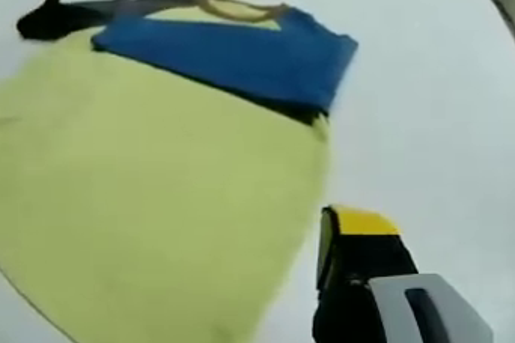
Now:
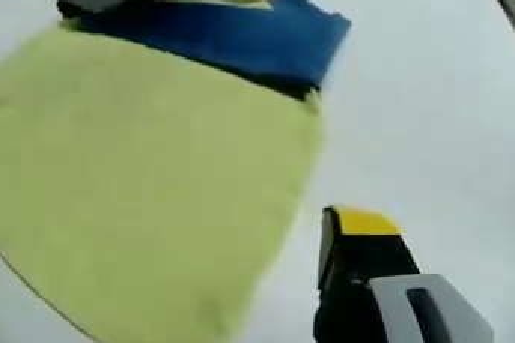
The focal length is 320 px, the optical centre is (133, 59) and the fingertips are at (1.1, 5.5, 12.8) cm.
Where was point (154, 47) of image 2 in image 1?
[160, 67]
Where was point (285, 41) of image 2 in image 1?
[292, 63]
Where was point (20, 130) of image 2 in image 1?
[24, 148]
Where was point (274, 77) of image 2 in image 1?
[281, 101]
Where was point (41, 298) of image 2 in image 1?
[46, 318]
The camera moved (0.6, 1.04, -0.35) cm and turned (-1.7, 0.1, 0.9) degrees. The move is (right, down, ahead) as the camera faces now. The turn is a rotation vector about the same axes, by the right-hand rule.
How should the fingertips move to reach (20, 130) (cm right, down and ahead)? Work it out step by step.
Match in image 1: (24, 148)
Lens distortion: too large to triangulate
Estimated depth ~ 27.8 cm
Right of the camera ~ -10.5 cm
Down from the camera ~ 6.5 cm
From the fingertips = (right, down, depth) - fingertips = (-10.5, 6.5, 27.8) - (1.1, 5.5, 12.8) = (-11.6, 1.0, 15.0) cm
Between the fingers? no
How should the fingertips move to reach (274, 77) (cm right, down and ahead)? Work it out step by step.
Match in image 1: (281, 101)
Lens distortion: too large to triangulate
Estimated depth ~ 26.6 cm
Right of the camera ~ 12.6 cm
Down from the camera ~ 1.6 cm
From the fingertips = (right, down, depth) - fingertips = (12.6, 1.6, 26.6) - (1.1, 5.5, 12.8) = (11.5, -3.9, 13.8) cm
Between the fingers? no
